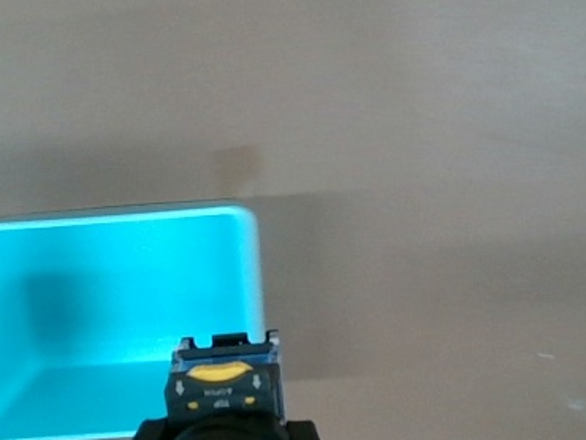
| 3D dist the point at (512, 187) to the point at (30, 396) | 11.4 inches. |
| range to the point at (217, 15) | 12.8 inches. |
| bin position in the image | (72, 312) |
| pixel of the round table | Round table not found. |
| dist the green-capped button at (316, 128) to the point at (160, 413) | Not in the image. |
